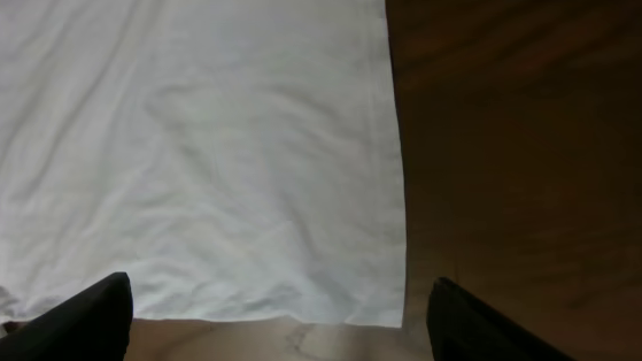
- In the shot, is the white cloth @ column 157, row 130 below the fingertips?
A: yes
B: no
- B
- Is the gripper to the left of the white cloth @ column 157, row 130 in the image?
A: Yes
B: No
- B
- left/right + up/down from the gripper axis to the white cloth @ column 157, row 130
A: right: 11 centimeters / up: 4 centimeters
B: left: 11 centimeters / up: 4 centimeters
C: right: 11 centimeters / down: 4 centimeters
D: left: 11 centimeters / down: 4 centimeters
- D
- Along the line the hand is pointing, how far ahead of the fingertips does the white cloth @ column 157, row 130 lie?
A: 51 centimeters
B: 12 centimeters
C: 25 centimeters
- C
